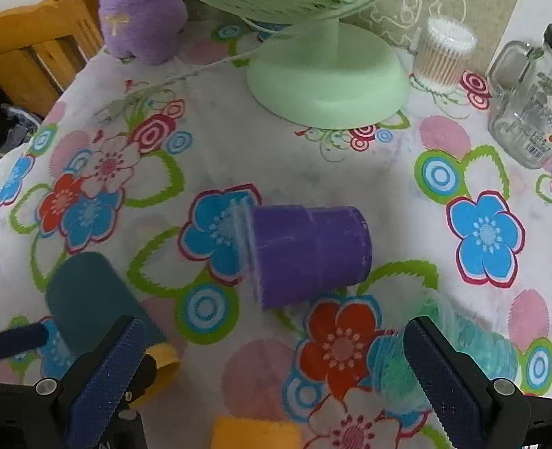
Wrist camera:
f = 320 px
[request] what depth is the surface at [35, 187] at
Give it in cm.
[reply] ~29.0 cm
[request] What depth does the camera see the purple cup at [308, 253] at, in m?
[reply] ~0.177 m
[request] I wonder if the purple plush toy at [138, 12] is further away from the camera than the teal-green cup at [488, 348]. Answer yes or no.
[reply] yes
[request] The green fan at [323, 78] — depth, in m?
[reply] ~0.285 m
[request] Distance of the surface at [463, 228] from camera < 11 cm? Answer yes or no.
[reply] no
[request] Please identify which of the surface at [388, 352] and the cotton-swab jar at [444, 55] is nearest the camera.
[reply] the surface at [388, 352]
